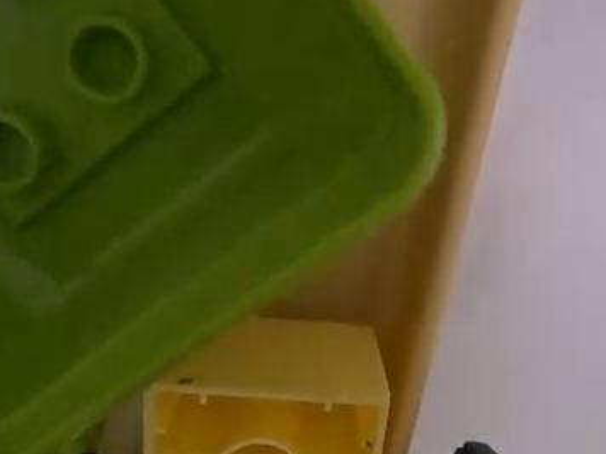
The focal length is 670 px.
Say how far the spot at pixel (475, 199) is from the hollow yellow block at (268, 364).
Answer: 4.2 centimetres.
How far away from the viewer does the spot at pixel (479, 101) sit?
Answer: 9.9 centimetres.
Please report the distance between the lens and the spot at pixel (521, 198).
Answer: 10.5 centimetres.
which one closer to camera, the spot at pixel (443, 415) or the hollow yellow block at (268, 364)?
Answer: The hollow yellow block at (268, 364).
